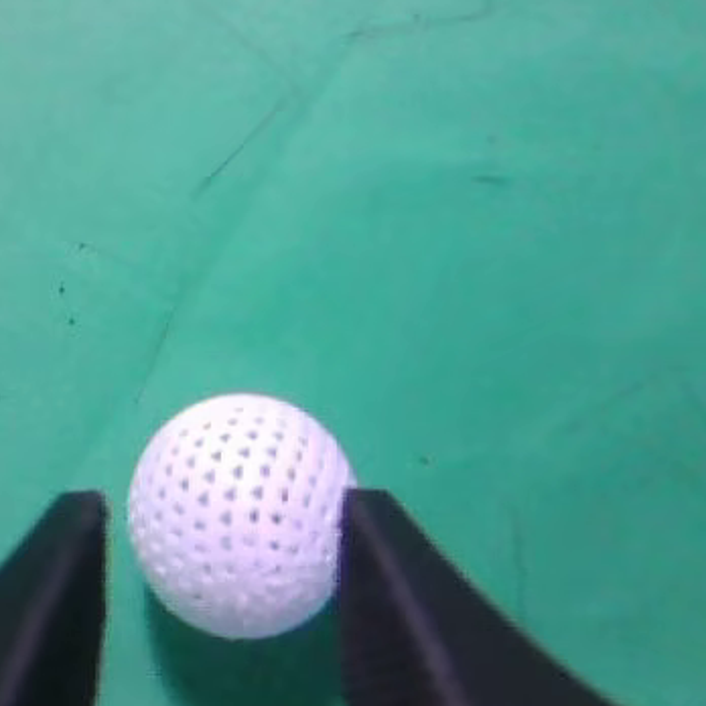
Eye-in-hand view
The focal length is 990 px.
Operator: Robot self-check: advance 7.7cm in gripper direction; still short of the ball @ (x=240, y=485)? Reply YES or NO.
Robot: NO
